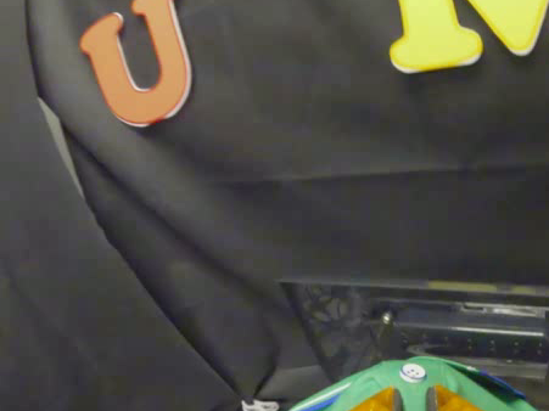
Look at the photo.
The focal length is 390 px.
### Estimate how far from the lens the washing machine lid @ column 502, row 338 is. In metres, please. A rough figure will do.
Roughly 0.23 m.

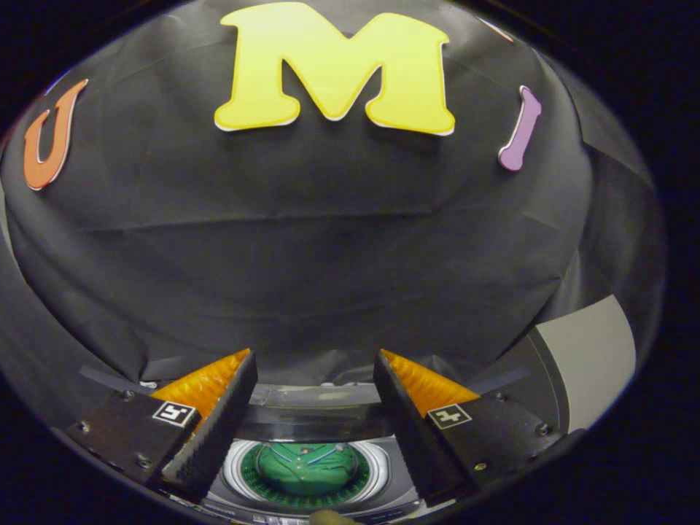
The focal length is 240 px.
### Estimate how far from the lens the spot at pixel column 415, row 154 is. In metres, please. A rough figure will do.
Roughly 0.33 m.

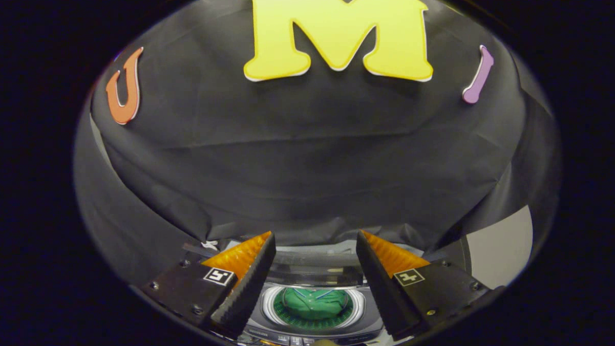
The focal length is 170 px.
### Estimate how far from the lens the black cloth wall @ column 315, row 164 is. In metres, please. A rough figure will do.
Roughly 0.43 m.

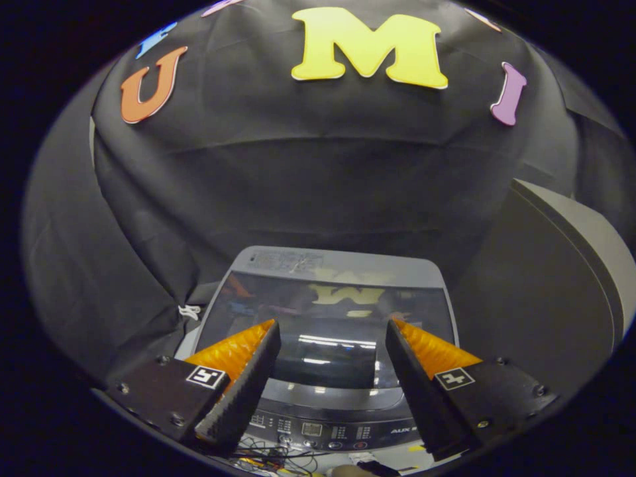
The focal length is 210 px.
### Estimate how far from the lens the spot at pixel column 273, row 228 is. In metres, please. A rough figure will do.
Roughly 0.64 m.

